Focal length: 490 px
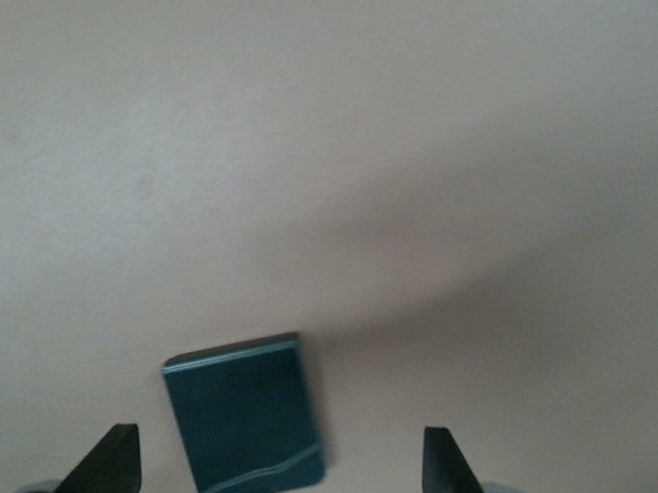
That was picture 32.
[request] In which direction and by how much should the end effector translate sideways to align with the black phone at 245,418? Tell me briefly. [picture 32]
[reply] Maybe 2.7 centimeters to the left.
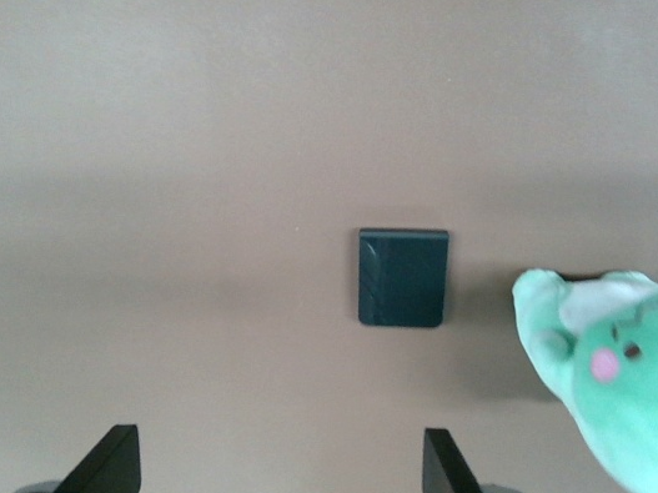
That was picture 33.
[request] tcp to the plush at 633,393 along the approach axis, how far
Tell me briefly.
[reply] The plush at 633,393 is 7.7 centimeters ahead.
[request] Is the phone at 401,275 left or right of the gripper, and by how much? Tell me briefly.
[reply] Close to 8.3 centimeters to the right.
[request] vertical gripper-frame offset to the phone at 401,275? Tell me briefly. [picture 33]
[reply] Nudge it 2.2 centimeters up.
